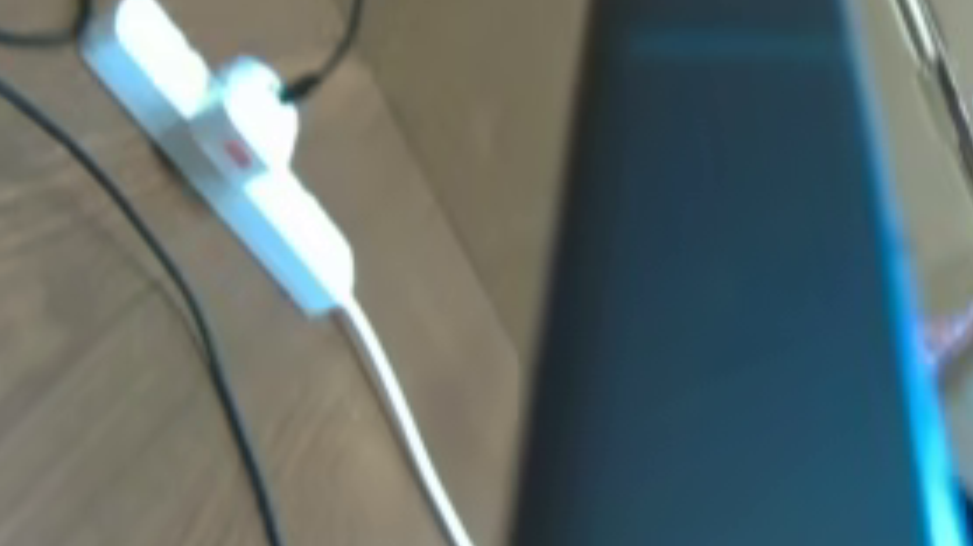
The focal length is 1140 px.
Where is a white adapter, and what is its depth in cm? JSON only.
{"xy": [215, 120], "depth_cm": 58.4}
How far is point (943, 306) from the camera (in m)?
1.02
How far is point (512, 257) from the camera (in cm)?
102.4
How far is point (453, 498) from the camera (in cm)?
76.8
